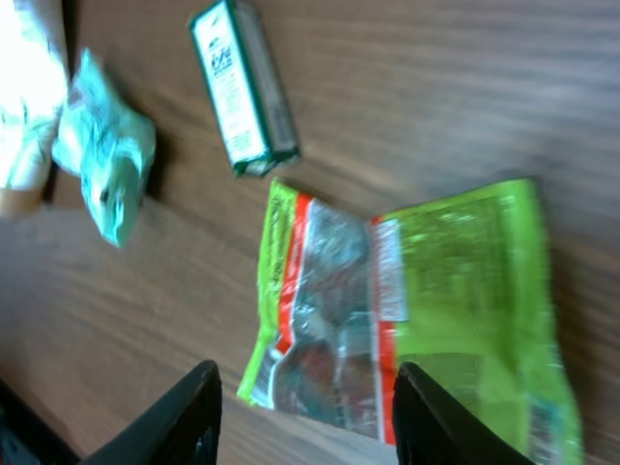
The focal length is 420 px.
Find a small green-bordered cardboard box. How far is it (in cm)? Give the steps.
Location: (226, 31)
Edges: (211, 97), (275, 77)
Size in the image = sqrt((275 - 211)**2 + (97 - 77)**2) = 67 px
True size ~ 3.7 cm
Distance = focal length * true size / size in the image = 420 * 3.7 / 67 = 23.2 cm
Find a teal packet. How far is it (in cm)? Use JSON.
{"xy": [106, 140], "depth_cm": 25.6}
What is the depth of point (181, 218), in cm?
29.5
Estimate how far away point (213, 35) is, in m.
0.225
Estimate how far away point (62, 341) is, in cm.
39.3
